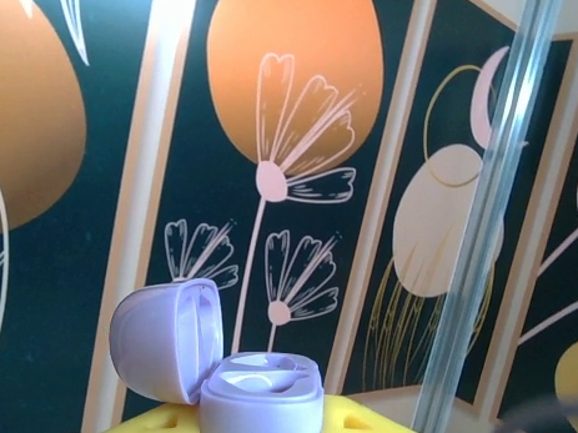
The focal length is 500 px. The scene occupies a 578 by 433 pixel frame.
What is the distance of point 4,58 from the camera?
39.4cm

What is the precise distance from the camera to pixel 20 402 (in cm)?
44.7

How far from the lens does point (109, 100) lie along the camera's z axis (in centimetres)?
45.3

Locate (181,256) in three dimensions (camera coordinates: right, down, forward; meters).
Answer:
(-0.117, 0.044, 0.531)

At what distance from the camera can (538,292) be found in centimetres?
79.3

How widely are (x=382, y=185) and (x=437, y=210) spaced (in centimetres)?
14.3

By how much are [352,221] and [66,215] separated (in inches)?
14.98

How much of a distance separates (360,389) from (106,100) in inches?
22.45

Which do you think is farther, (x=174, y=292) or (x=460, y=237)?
(x=460, y=237)

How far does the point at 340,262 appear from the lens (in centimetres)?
68.8

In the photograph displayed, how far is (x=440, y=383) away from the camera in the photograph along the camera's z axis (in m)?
0.869

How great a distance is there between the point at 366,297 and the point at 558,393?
325 millimetres

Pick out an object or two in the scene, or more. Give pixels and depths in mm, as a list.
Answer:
- open lilac case (255,424): 70 mm

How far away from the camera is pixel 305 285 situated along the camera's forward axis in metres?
0.654

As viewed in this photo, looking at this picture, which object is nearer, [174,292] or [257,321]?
[174,292]

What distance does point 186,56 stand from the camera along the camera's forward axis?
493mm

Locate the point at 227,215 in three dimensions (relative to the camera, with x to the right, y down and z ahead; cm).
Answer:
(-7.0, -0.1, 55.9)

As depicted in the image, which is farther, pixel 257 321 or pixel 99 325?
pixel 257 321
